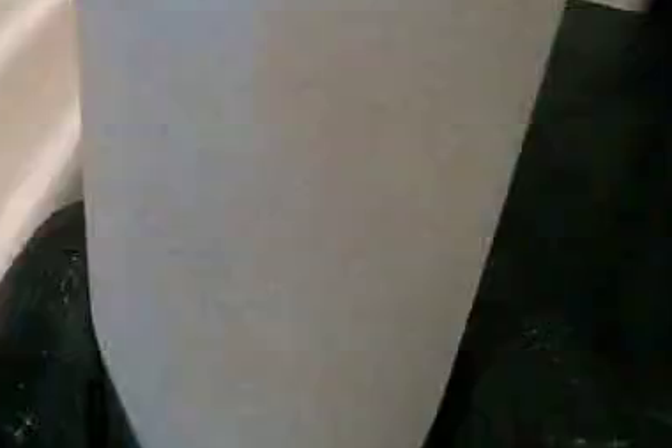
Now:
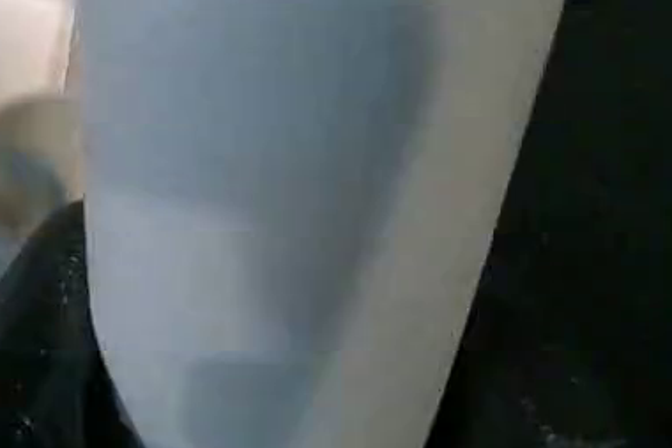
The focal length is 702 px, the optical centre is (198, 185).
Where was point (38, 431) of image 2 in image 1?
on the gripper
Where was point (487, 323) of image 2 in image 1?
on the gripper
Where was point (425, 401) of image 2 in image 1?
on the gripper
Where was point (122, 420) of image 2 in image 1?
on the gripper
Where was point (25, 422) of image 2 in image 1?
on the gripper
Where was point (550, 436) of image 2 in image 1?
on the gripper
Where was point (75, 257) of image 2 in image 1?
on the gripper
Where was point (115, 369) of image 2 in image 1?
moved
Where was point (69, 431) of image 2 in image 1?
on the gripper
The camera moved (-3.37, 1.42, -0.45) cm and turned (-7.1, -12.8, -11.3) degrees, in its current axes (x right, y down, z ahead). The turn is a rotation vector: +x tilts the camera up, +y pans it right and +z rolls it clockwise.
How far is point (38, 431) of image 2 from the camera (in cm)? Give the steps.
In image 1: it moves with the camera, so can't triangulate
Estimated depth ≈ 5.9 cm
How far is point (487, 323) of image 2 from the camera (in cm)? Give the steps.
In image 1: it moves with the camera, so can't triangulate
Estimated depth ≈ 7.0 cm
